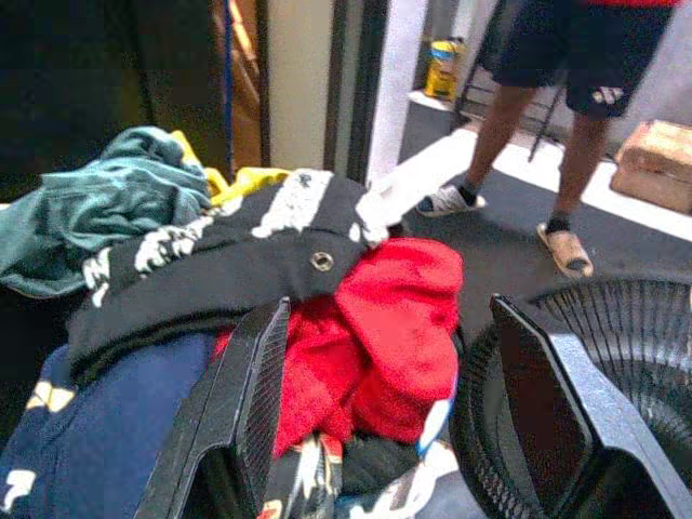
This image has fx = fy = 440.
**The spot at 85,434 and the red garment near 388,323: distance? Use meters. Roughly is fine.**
0.18 meters

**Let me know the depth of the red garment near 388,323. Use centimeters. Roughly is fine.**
28 centimeters

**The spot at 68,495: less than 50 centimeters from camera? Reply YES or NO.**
YES

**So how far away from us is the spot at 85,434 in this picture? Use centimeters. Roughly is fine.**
24 centimeters

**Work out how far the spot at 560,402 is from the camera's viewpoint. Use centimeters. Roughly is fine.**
7 centimeters

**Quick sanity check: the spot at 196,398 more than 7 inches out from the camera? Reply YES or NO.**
NO

